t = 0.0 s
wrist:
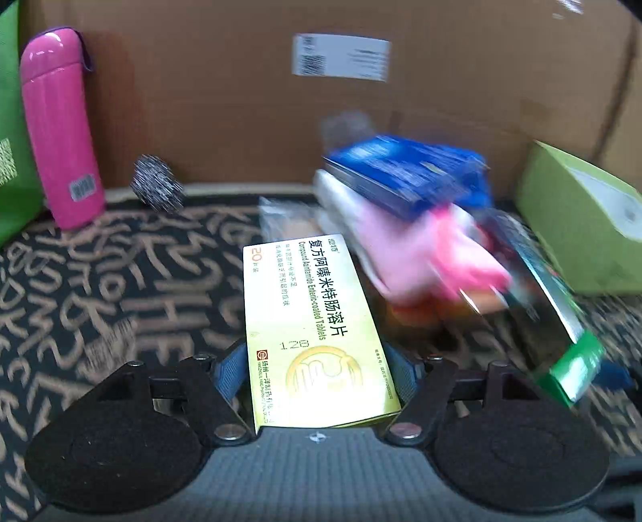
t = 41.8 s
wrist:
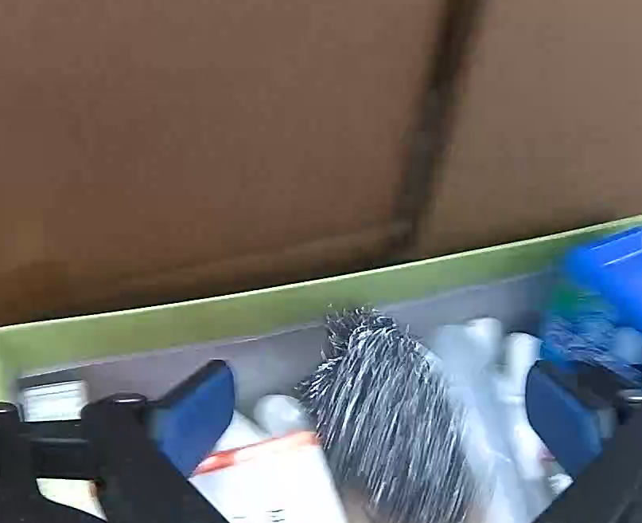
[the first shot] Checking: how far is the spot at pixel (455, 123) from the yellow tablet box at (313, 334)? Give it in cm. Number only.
26.0
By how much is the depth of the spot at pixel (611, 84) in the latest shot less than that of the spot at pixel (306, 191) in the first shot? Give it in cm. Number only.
8.0
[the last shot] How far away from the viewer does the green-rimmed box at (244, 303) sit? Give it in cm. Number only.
19.7
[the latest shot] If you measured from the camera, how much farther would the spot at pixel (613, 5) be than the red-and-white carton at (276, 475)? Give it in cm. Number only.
2.5
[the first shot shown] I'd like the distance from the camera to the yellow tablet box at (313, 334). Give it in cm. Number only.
13.4
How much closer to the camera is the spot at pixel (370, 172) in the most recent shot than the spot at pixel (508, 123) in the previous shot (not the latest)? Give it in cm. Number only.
3.6
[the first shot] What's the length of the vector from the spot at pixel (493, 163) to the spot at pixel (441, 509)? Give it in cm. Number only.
35.6
